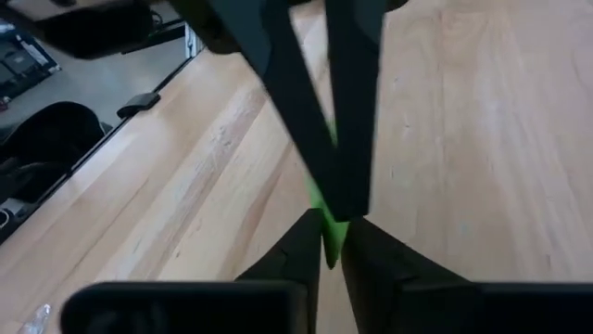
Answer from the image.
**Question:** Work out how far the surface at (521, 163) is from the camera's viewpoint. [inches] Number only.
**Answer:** 5.3

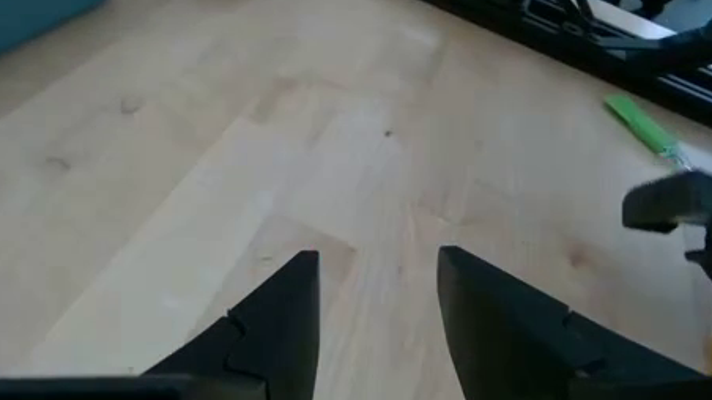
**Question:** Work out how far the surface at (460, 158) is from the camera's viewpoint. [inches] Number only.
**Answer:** 12.9

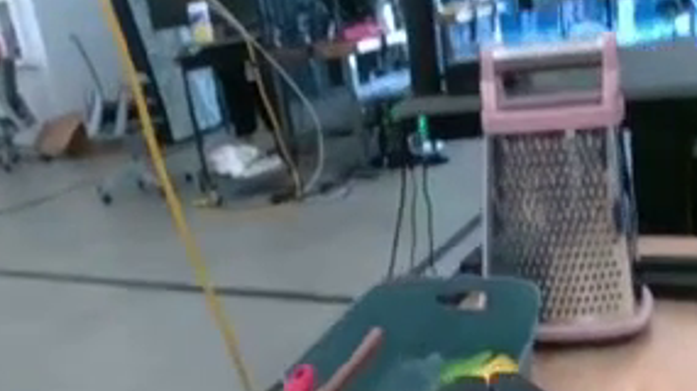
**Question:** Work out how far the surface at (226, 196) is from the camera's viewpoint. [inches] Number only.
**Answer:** 210.0

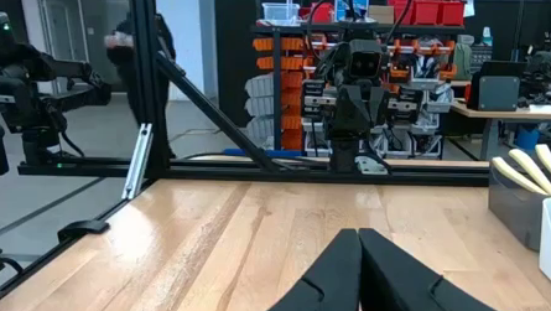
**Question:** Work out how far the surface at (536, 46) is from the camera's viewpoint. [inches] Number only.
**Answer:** 165.9

